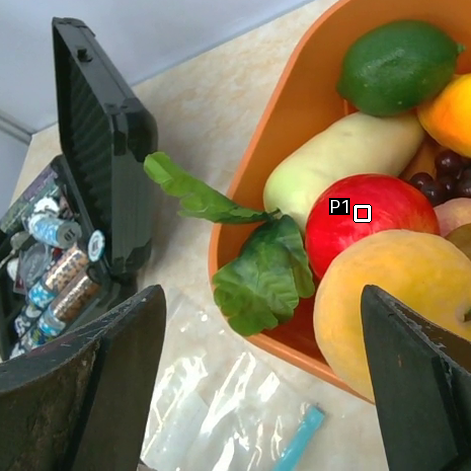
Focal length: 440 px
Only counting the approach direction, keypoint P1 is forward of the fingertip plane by 8 cm.
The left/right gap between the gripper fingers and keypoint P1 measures 5 cm right.
